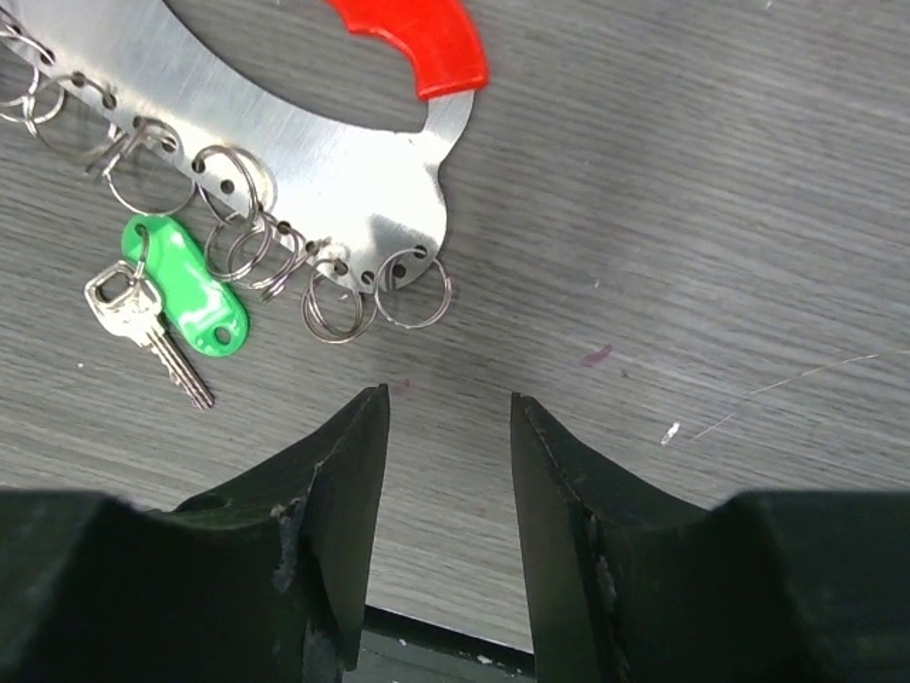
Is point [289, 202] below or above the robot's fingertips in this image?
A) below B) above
B
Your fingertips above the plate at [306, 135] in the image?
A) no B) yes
A
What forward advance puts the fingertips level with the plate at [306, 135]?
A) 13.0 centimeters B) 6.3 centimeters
B
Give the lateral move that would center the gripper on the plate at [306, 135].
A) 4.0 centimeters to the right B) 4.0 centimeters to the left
B
